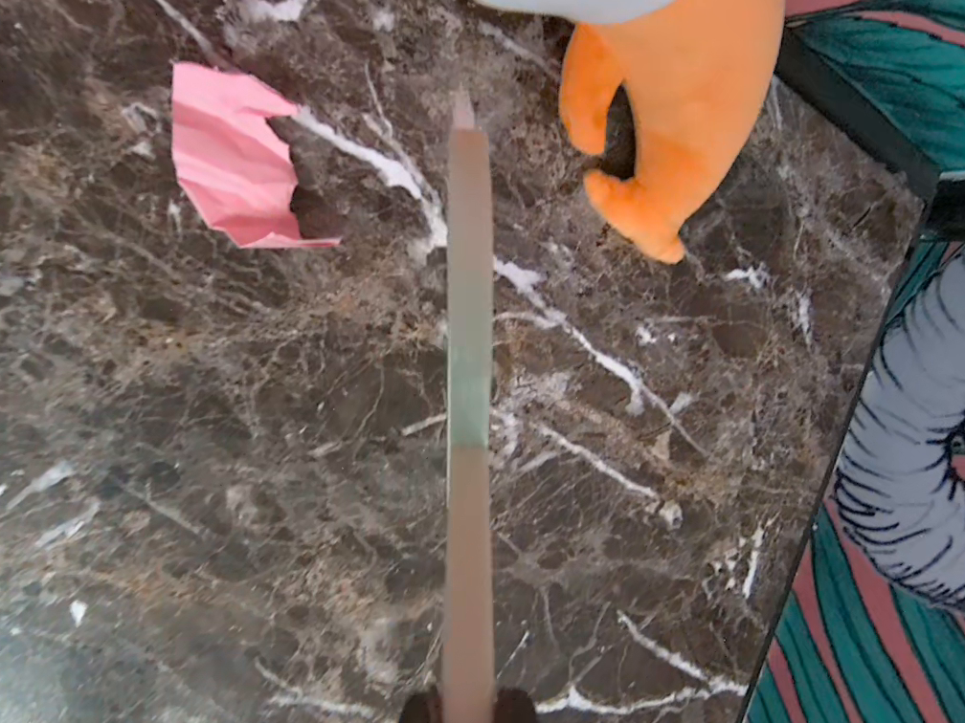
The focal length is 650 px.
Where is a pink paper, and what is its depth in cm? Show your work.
Position in the image: (233, 164)
Edges: (179, 178), (286, 144)
Size in the image = √((286 - 179)² + (178 - 144)²) = 112 px
Actual size ≈ 3.9 cm
Depth = focal length · actual size / size in the image = 650 · 3.9 / 112 = 22.6 cm
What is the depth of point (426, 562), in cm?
29.0
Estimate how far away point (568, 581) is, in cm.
32.2
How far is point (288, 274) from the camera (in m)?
0.25
